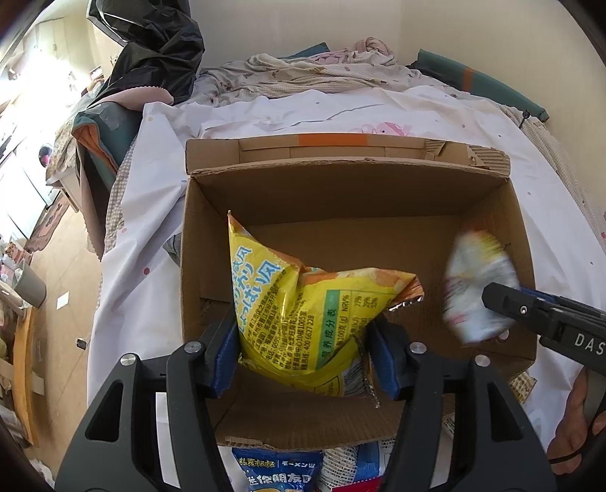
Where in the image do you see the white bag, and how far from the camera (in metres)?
(477,288), 0.140 metres

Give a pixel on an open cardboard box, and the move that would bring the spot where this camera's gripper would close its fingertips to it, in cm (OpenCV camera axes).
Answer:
(341, 167), offset (2.6, -8.6, 2.2)

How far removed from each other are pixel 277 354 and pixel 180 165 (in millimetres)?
398

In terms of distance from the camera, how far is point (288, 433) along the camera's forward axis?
0.117 meters

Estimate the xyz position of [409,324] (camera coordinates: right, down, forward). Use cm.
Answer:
(11.0, 8.5, 21.6)

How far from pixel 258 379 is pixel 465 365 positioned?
0.618 ft

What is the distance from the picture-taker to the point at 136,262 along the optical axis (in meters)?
0.263

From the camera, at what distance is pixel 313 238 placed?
0.239 metres

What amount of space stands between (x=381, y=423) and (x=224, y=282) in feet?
0.565

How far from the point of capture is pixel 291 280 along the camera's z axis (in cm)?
8.6

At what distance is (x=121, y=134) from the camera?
0.310 meters

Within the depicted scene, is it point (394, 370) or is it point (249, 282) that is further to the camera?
point (249, 282)

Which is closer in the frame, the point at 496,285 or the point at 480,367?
the point at 480,367

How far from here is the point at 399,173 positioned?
6.34 inches

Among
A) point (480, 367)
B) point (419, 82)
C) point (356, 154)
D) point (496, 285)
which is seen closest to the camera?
point (480, 367)

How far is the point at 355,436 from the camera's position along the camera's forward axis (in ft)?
0.352

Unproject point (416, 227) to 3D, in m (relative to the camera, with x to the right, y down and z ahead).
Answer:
(0.128, -0.018, 0.245)

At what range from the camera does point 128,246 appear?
0.839ft

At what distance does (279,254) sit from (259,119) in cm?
56.2

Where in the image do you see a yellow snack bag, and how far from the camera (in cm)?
(303,314), 8.1 cm
